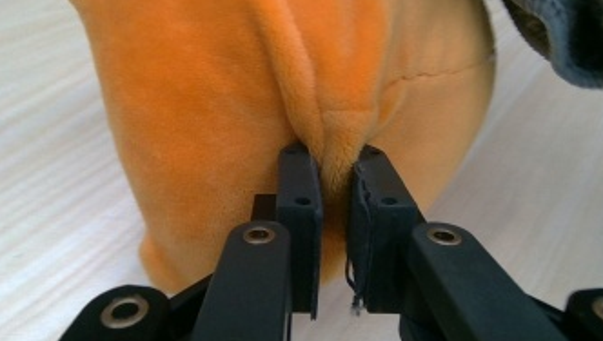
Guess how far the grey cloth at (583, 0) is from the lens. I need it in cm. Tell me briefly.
Maybe 9.8 centimeters.
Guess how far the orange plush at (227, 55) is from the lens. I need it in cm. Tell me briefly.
Maybe 9.3 centimeters.
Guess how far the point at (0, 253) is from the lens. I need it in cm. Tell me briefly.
Maybe 14.8 centimeters.
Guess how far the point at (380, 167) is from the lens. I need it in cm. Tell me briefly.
Maybe 9.1 centimeters.
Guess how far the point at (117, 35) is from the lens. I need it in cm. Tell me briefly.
Maybe 9.6 centimeters.
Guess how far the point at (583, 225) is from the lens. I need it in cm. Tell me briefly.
Maybe 19.3 centimeters.
